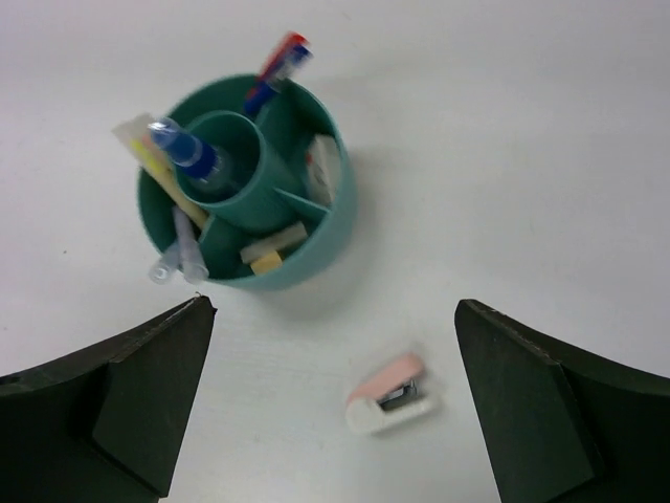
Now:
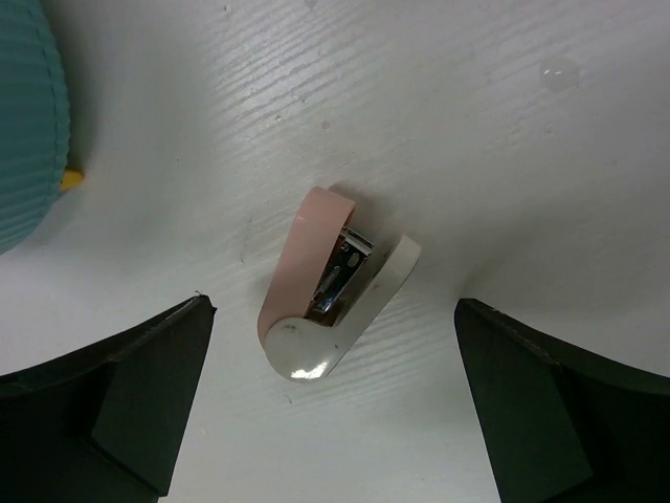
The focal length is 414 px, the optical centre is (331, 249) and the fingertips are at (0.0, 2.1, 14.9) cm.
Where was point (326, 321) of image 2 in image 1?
[383, 410]
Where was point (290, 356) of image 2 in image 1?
[359, 417]
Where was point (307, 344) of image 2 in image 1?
[371, 415]
